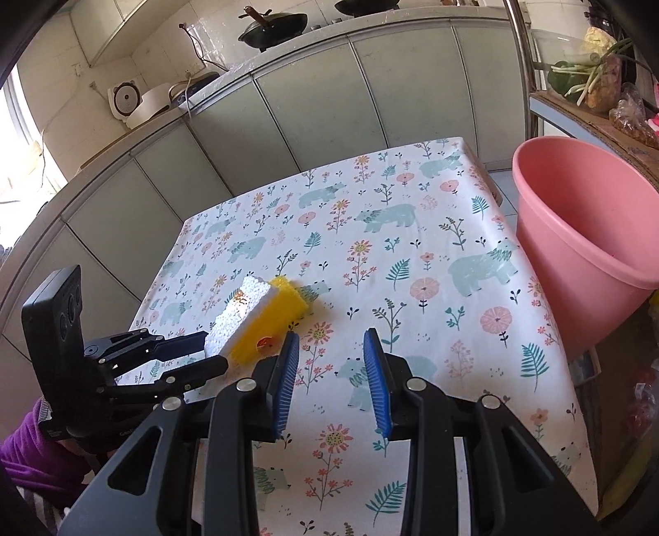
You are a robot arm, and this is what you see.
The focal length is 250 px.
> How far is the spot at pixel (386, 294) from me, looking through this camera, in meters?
That's 0.195 meters.
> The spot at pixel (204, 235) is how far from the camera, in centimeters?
That's 39.9 centimeters.
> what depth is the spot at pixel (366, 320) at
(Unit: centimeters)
Depth: 18.6 centimeters.
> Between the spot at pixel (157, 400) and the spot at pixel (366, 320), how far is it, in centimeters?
~16.1 centimeters
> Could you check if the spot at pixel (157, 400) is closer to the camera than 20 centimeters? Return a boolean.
true
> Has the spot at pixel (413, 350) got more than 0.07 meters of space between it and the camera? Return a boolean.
true
